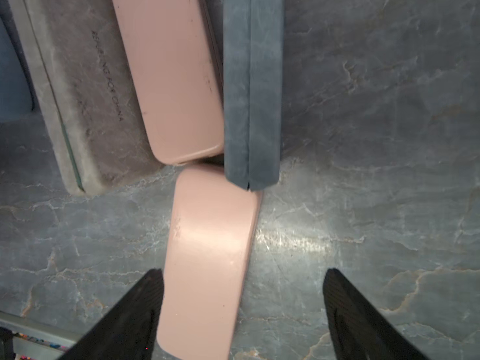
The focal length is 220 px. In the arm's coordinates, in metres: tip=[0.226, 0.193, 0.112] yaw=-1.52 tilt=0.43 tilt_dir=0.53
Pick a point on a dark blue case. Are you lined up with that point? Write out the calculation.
Dark blue case: pixel (251, 79)
Spot straight below the gripper: (265, 210)
Error right in the image ~ -0.002 m
Error up in the image ~ 0.089 m
Image right, in the arm's axes = (cos(yaw), sin(yaw)) = (cos(-1.52), sin(-1.52)) = (0.051, -0.999)
Image up, in the arm's axes = (-sin(yaw), cos(yaw)) = (0.999, 0.051)
Move = error right * image right + error up * image up = -0.002 * (0.051, -0.999) + 0.089 * (0.999, 0.051) = (0.089, 0.007) m
Target = tip + move = (0.226, 0.193) + (0.089, 0.007) = (0.315, 0.200) m
Distance to move = sqrt(0.089**2 + 0.007**2) = 0.089 m
Lined up (within 0.02 m)? 0.089 >= 0.02, so no
